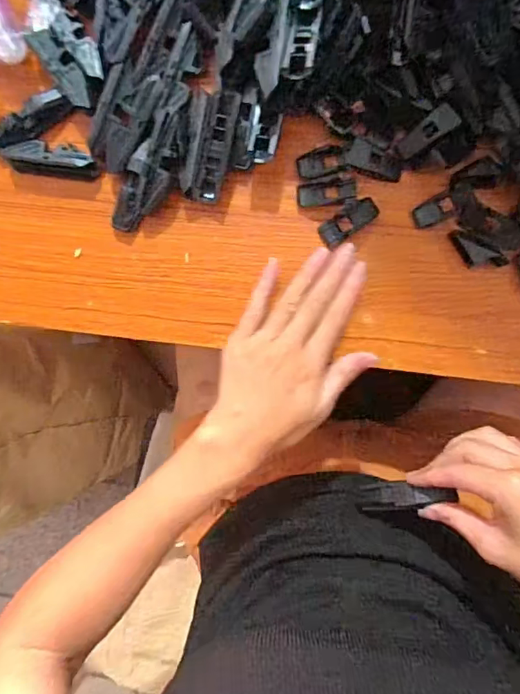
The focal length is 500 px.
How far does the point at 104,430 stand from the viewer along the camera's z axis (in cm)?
87.0

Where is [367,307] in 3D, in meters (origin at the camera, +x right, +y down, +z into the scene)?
(0.076, -0.028, 0.354)

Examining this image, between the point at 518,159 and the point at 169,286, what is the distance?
249 mm

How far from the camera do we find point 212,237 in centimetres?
36.2

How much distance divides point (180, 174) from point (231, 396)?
0.158m

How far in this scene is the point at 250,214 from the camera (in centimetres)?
35.7

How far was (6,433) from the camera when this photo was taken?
71.4 cm

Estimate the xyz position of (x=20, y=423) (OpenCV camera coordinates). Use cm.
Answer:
(-35.5, 11.3, 73.1)

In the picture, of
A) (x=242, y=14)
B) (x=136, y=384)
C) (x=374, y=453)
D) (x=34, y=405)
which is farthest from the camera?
(x=136, y=384)

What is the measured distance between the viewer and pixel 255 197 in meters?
0.355

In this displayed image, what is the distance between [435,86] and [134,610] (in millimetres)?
743

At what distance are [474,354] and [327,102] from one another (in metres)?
0.201

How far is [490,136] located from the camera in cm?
31.7

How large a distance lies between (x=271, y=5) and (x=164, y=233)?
0.532ft

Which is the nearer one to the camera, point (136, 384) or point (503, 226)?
point (503, 226)

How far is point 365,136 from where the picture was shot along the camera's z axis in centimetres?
33.2

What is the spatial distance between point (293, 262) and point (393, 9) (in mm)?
168

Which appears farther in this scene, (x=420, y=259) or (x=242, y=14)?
(x=420, y=259)

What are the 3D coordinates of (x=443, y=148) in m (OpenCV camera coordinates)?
(0.121, -0.132, 0.328)

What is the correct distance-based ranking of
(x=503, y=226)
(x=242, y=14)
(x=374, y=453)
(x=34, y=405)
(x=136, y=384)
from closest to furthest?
1. (x=242, y=14)
2. (x=503, y=226)
3. (x=374, y=453)
4. (x=34, y=405)
5. (x=136, y=384)

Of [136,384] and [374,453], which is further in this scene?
[136,384]

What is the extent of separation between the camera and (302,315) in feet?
1.127

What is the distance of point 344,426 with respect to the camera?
53.0 centimetres
